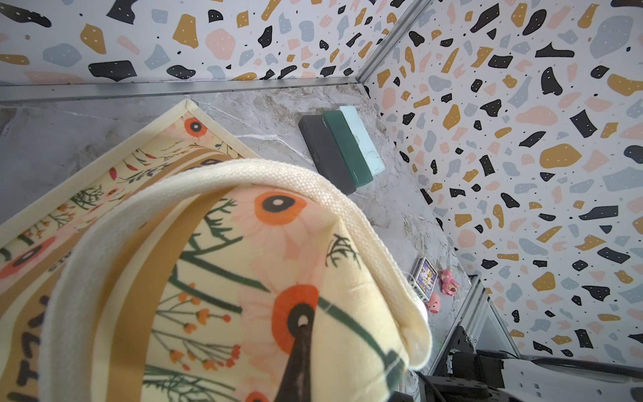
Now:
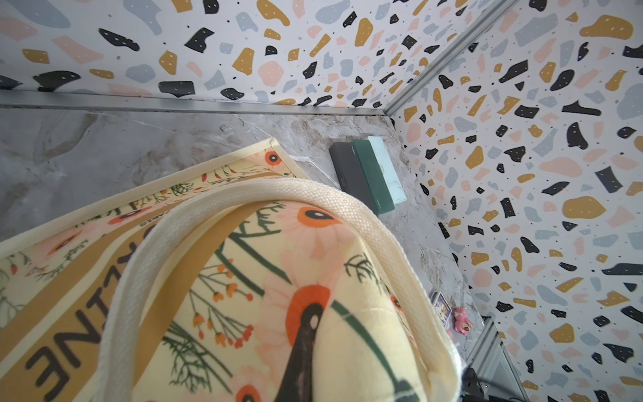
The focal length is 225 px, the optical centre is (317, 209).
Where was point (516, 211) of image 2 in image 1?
[495, 167]
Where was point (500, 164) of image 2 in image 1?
[477, 121]
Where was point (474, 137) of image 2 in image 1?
[450, 95]
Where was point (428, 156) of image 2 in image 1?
[405, 121]
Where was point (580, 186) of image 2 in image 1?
[556, 134]
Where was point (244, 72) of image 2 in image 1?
[189, 45]
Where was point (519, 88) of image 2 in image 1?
[492, 37]
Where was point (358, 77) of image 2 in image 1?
[322, 42]
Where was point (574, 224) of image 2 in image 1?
[552, 174]
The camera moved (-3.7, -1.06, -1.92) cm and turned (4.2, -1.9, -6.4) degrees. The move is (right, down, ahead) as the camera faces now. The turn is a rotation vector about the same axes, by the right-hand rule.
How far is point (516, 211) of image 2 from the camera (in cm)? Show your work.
Same point in image 1: (495, 167)
Lens distortion: small
With the camera's turn undone = (495, 167) rotated by (-4.2, 1.9, 6.4) degrees = (509, 204)
Shift in x = 509 - 516 = -7 px, too small to triangulate
Depth by eye ≈ 64.7 cm
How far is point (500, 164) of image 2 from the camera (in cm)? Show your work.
Same point in image 1: (477, 121)
Lens distortion: small
With the camera's turn undone = (477, 121) rotated by (-4.2, 1.9, 6.4) degrees = (493, 156)
Shift in y = 156 - 164 = -8 px, too small to triangulate
Depth by eye ≈ 65.1 cm
